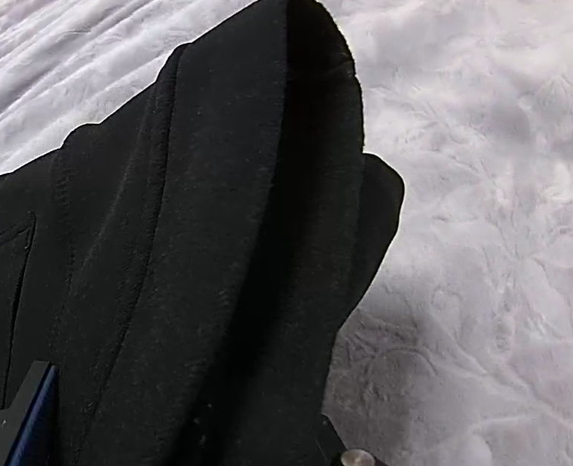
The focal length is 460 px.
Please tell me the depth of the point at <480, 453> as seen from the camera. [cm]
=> I'd estimate 14.6 cm.
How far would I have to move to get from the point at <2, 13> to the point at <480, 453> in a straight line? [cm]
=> They're about 93.5 cm apart.
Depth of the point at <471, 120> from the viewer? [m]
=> Maybe 0.233 m.
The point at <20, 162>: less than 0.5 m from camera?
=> yes
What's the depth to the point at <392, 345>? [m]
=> It's roughly 0.181 m from the lens.
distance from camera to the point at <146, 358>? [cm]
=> Approximately 8.3 cm.
